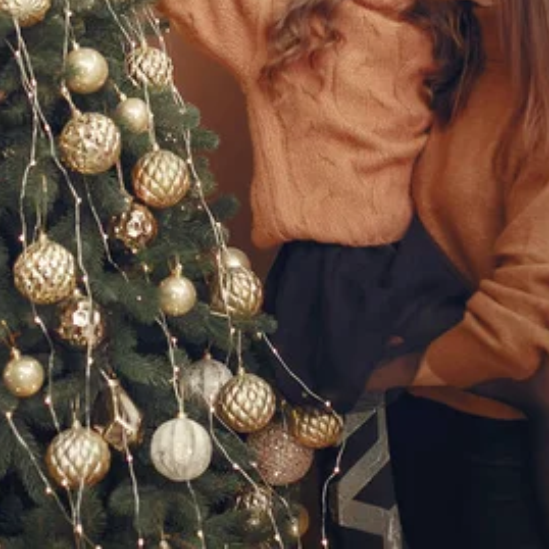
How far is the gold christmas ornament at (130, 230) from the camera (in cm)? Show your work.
Edges: (151, 211), (118, 244)
Physical size ≈ 6.1 cm
Apparent size = √((151 - 118)² + (244 - 211)²) = 47 px
Focal length ≈ 1270 px
Distance from the camera = focal length · physical size / apparent size = 1270 · 6.1 / 47 = 164.8 cm
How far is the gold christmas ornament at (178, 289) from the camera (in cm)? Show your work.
Edges: (175, 262), (175, 317)
Physical size ≈ 7.4 cm
Apparent size = 317 - 262 = 55 px
Distance from the camera = focal length · physical size / apparent size = 1270 · 7.4 / 55 = 170.9 cm
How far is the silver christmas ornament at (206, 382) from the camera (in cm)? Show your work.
Edges: (214, 358), (187, 401)
Physical size ≈ 7.0 cm
Apparent size = √((214 - 187)² + (401 - 358)²) = 51 px
Distance from the camera = focal length · physical size / apparent size = 1270 · 7.0 / 51 = 174.3 cm
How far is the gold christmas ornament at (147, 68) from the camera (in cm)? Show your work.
Edges: (126, 66), (173, 66)
Physical size ≈ 6.3 cm
Apparent size = 173 - 126 = 47 px
Distance from the camera = focal length · physical size / apparent size = 1270 · 6.3 / 47 = 170.2 cm
